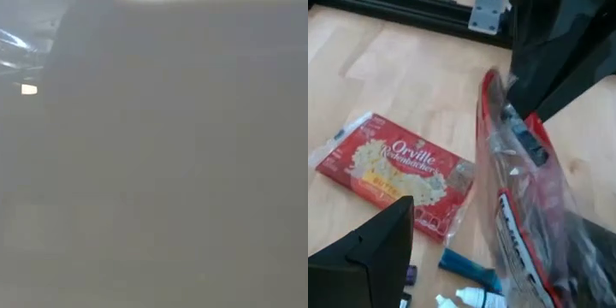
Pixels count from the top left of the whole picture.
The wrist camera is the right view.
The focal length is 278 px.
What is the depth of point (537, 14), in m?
0.12
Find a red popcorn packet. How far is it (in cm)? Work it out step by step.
Position in the image: (393, 171)
Edges: (337, 134), (460, 205)
Apparent size = √((460 - 337)² + (205 - 134)²) = 142 px
True size ≈ 17.2 cm
Distance = focal length × true size / apparent size = 278 × 17.2 / 142 = 33.7 cm
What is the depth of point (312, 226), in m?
0.28
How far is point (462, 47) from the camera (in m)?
0.47
